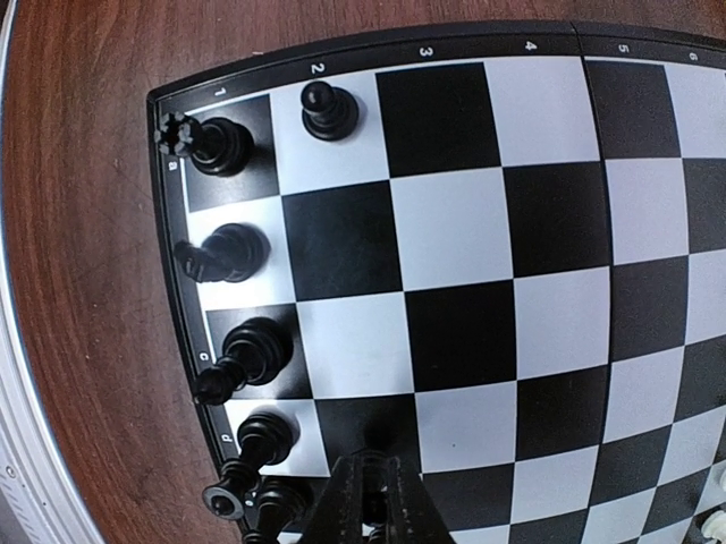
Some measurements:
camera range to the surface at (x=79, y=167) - 13.2 centimeters
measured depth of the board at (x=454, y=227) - 10.4 centimeters
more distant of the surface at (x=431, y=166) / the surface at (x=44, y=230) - The surface at (x=44, y=230)
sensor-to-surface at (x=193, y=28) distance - 11.8 centimeters
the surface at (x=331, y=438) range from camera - 11.7 centimeters
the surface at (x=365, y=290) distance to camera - 10.9 centimeters
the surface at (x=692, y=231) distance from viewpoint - 9.5 centimeters
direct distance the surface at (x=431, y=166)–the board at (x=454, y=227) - 1.8 centimeters
